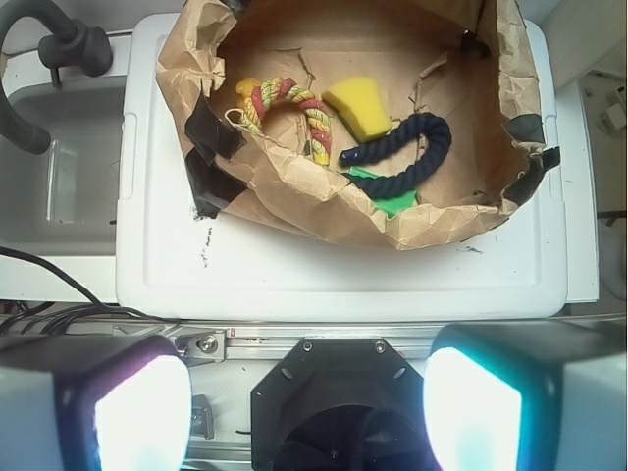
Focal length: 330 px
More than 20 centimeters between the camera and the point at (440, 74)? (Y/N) Y
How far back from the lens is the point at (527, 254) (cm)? 30.5 centimeters
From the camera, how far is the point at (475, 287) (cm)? 30.2 centimeters
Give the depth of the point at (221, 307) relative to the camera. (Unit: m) 0.308 meters
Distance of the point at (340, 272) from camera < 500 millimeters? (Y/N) Y
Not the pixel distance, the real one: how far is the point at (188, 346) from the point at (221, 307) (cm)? 5.3 centimeters
